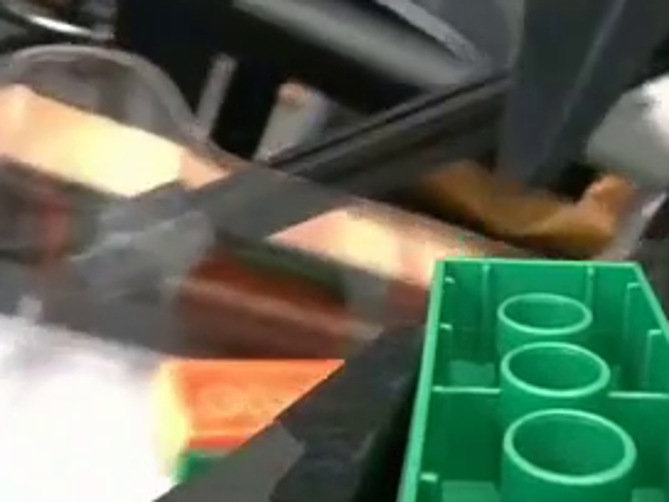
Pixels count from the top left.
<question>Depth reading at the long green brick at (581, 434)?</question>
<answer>78 mm</answer>
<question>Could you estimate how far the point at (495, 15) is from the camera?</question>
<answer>703 mm</answer>
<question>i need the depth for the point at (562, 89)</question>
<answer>123 mm</answer>
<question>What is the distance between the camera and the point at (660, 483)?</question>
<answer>81 mm</answer>
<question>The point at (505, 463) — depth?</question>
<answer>74 mm</answer>
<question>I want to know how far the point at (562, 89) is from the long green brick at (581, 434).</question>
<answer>64 mm</answer>
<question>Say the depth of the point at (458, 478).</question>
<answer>84 mm</answer>
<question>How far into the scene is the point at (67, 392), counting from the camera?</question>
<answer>284 mm</answer>
